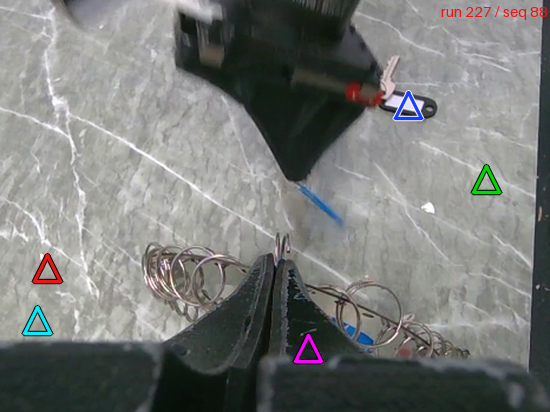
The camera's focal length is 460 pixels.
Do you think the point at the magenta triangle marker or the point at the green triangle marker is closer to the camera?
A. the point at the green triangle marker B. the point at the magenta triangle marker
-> B
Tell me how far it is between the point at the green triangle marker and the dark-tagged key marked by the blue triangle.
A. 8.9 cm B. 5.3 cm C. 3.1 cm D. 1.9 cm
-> A
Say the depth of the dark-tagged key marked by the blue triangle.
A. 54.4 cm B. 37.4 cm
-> B
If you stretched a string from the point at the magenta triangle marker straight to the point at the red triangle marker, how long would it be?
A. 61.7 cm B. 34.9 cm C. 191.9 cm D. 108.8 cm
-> B
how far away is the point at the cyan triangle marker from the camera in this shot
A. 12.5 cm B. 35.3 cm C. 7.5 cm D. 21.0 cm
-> B
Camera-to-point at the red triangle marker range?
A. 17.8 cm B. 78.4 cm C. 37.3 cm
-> C
